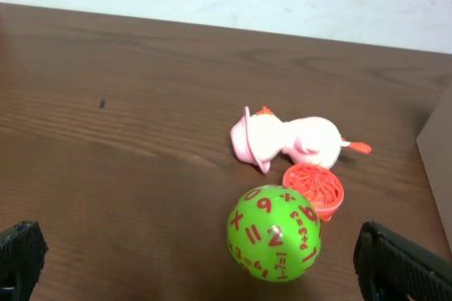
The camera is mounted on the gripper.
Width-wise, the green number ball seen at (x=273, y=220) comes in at 6.0cm.
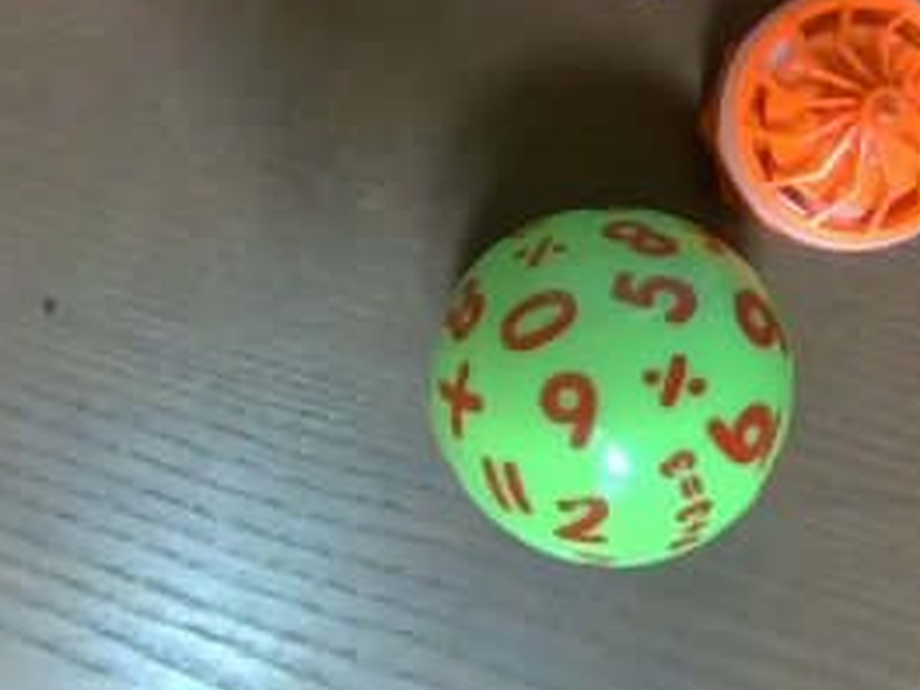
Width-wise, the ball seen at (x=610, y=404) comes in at 6.0cm.
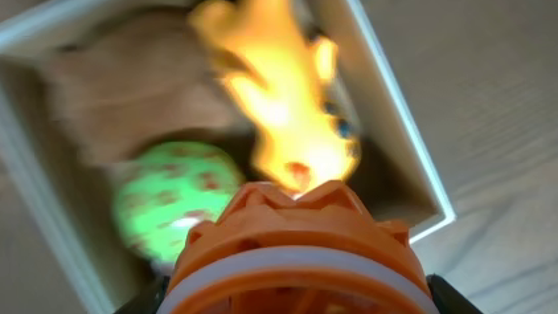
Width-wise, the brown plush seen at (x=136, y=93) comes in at 8.9cm.
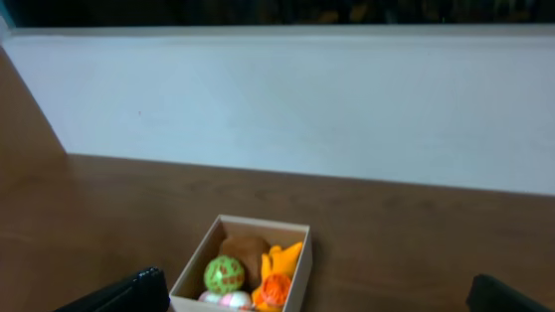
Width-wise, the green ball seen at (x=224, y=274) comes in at 6.4cm.
